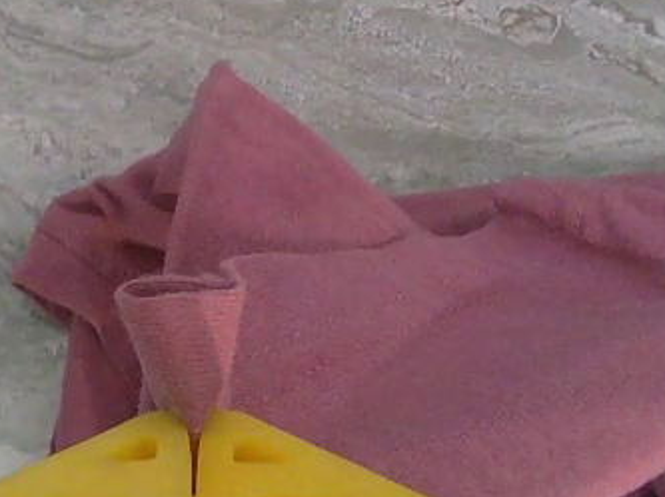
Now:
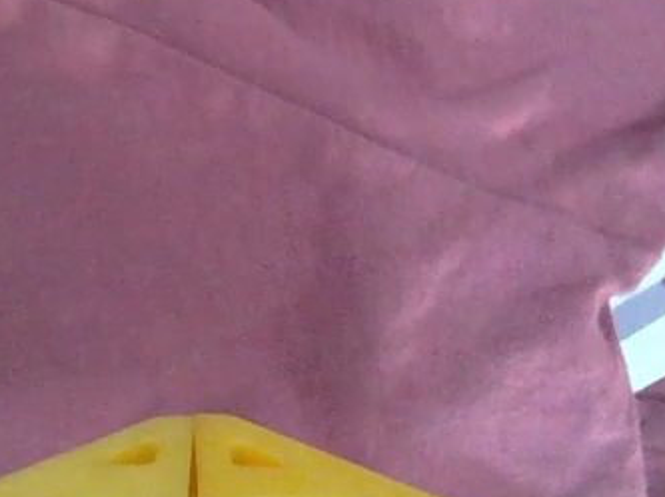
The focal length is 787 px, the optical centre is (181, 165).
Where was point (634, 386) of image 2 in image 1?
out of view
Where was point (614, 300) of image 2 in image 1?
out of view
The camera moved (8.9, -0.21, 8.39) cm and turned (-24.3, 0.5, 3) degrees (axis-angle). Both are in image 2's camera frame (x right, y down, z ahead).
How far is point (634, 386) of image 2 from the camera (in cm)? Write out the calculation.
Match in image 1: out of view, so can't triangulate
Depth by eye ≈ 14.9 cm
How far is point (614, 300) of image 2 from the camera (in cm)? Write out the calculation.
Match in image 1: out of view, so can't triangulate
Depth by eye ≈ 14.8 cm
